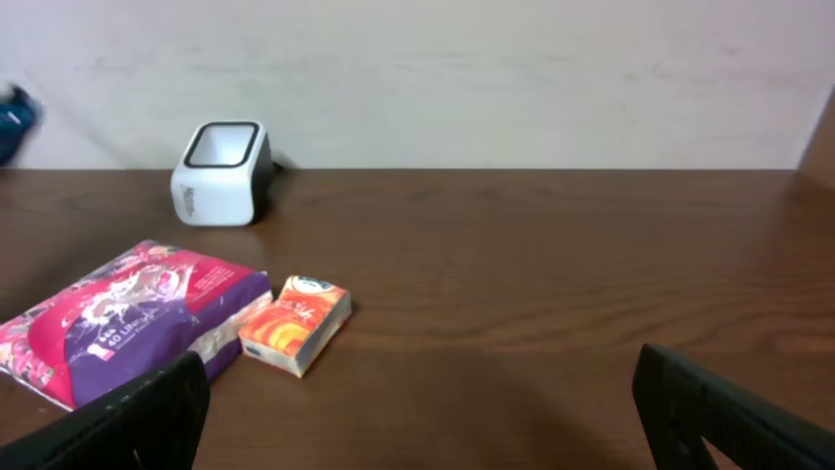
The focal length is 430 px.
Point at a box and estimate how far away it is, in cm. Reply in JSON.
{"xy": [288, 332], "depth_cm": 29.4}
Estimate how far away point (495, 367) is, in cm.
30.0
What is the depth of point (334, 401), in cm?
27.7
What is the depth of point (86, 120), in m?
0.57
